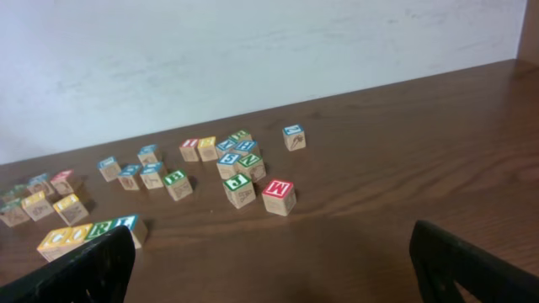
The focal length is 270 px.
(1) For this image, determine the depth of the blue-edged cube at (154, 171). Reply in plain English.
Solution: Approximately 42.7 cm.
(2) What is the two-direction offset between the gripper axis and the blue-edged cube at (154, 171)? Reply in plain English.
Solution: Move 17.8 cm left and 13.6 cm down.
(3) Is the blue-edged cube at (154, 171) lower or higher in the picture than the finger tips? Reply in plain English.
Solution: The blue-edged cube at (154, 171) is higher in the picture.
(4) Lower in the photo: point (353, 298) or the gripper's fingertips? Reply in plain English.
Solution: Point (353, 298) is lower in the photo.
